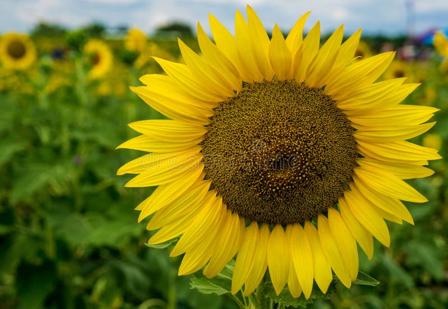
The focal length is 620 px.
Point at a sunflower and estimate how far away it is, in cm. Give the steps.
Pixel: (276, 154)
Endpoints: (119, 147), (439, 156)
Apparent span = sqrt((439 - 119)**2 + (156 - 147)**2) = 320 px
True span ~ 20.0 cm
Distance = focal length * true span / apparent span = 620 * 20.0 / 320 = 38.8 cm
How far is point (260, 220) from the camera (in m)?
0.394
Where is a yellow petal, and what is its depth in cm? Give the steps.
Pixel: (394, 116)
Endpoints: (349, 118), (438, 109)
Apparent span = sqrt((438 - 349)**2 + (118 - 109)**2) = 89 px
True span ~ 5.4 cm
Distance = focal length * true span / apparent span = 620 * 5.4 / 89 = 37.6 cm
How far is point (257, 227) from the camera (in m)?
0.394
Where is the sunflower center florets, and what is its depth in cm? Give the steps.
Pixel: (279, 151)
Endpoints: (203, 149), (357, 155)
Apparent span = sqrt((357 - 203)**2 + (155 - 149)**2) = 154 px
True span ~ 9.7 cm
Distance = focal length * true span / apparent span = 620 * 9.7 / 154 = 39.1 cm
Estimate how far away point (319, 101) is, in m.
0.386
